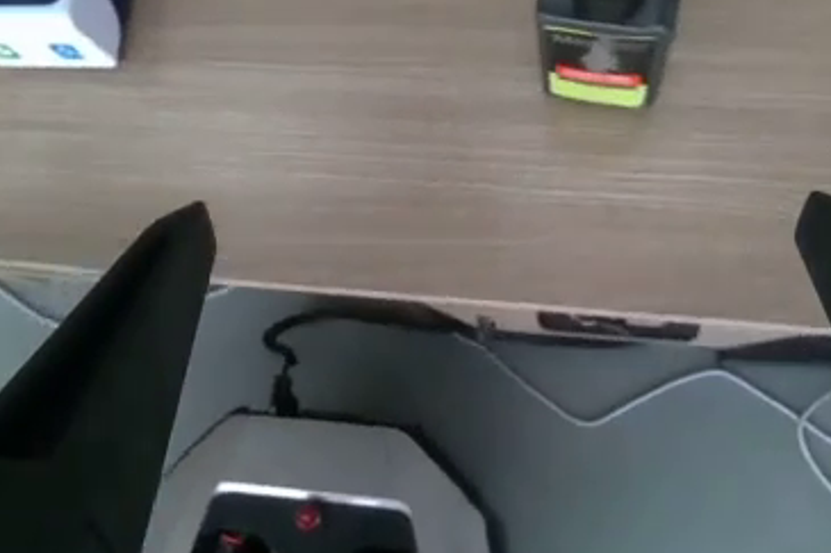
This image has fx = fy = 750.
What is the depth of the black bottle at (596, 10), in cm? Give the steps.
True size ≈ 5.9 cm
Endpoints: (536, 10), (677, 10)
Size in pixels = 677 − 536 = 141 px
Depth = focal length × true size ÷ size in pixels = 750 × 5.9 ÷ 141 = 31.4 cm
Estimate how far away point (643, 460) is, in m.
1.076
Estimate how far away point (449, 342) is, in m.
1.144
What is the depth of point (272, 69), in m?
0.456
